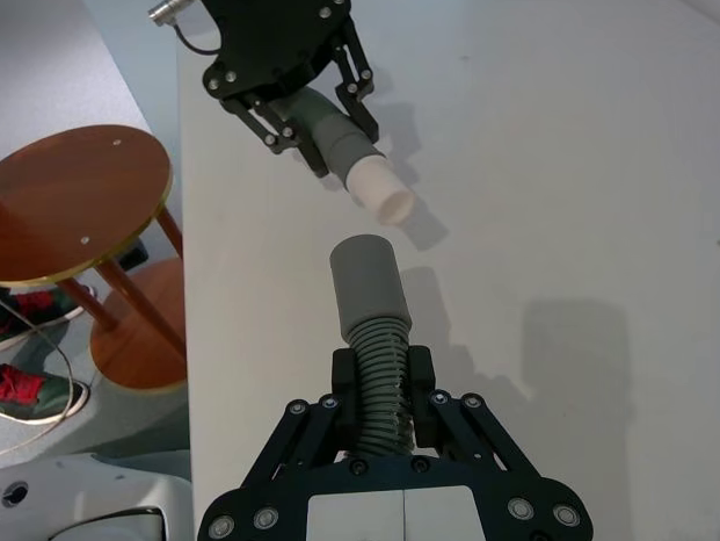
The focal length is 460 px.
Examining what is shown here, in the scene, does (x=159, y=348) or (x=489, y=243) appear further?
(x=159, y=348)

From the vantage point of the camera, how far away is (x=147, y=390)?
1134 mm

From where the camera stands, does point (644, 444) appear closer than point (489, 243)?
Yes

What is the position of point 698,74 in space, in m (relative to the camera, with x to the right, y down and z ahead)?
(0.258, -0.149, 0.340)

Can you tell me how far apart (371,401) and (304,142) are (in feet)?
0.49

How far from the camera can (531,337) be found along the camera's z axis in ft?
0.85

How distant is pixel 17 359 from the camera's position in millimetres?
1300

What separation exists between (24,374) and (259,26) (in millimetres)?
1300

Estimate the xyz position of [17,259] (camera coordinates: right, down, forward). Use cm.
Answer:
(-60.8, -2.0, 80.7)

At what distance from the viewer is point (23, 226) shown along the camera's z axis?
2.795ft

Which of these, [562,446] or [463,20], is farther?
[463,20]

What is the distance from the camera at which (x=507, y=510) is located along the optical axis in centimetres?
9.8

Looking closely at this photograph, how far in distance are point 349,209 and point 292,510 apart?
9.90 inches

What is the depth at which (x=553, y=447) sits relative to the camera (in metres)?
0.23

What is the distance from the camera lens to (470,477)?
109mm

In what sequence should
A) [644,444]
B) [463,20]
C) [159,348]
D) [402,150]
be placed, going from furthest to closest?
1. [159,348]
2. [463,20]
3. [402,150]
4. [644,444]

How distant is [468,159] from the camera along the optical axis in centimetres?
33.7

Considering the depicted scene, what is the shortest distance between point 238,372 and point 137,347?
41.43 inches

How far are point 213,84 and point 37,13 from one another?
324.4cm

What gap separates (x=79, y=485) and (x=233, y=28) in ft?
2.52

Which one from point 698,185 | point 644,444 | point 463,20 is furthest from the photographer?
point 463,20

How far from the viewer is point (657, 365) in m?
0.24

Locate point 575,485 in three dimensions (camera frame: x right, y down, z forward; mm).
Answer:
(104, 104, 217)
